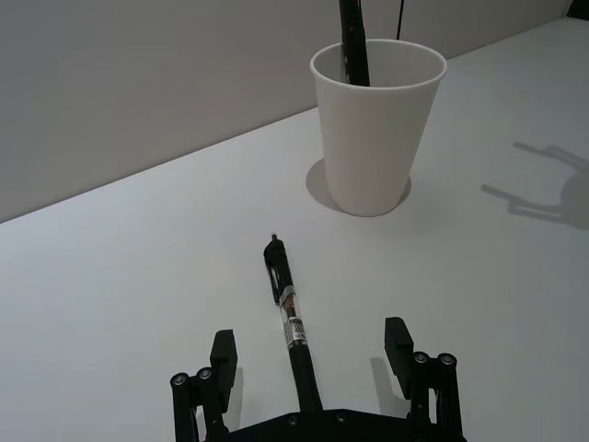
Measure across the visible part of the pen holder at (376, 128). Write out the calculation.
True span ≈ 12.3 cm
Edge pixels: (374, 39), (398, 198)
Apparent span = √((398 − 374)² + (198 − 39)²) = 161 px
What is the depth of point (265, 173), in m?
0.349
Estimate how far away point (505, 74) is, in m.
0.510
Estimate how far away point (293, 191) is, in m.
0.328
